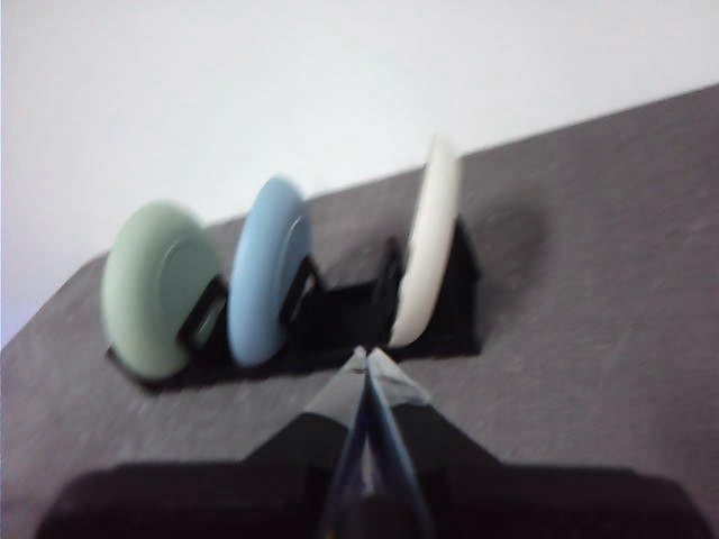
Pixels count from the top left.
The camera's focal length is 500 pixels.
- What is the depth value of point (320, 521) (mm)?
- 70 millimetres
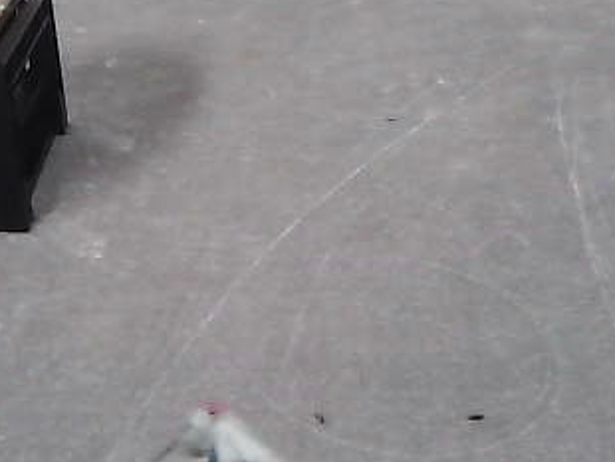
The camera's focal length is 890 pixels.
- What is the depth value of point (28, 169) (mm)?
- 419 millimetres
